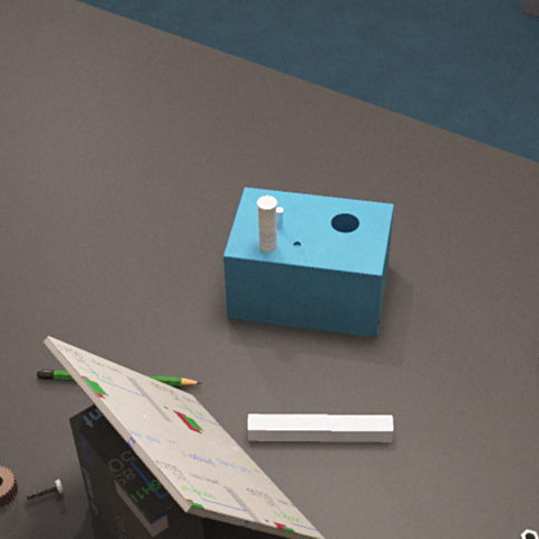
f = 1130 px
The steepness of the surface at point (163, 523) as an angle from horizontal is 90°.
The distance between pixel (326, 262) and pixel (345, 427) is 11.8 cm.
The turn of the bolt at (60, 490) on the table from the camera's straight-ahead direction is 68°.
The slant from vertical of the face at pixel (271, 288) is 0°.
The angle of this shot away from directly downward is 44°.
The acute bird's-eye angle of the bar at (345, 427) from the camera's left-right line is 1°.
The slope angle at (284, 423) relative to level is 1°.
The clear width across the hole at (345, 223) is 2.1 cm.
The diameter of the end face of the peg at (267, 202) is 1.3 cm.
